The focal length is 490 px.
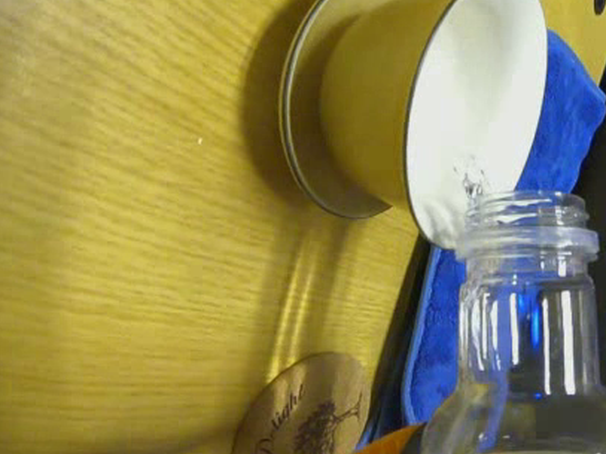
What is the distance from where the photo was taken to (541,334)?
0.09 metres

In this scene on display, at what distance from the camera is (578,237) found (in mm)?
95

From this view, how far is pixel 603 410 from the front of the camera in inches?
3.37

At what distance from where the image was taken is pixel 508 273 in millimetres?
101

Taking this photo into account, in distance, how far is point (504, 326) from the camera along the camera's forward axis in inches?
3.93

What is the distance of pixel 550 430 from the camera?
0.09 meters

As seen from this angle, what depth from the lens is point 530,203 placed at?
10.2cm

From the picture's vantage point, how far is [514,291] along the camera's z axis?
0.10m

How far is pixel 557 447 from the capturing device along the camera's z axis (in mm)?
82
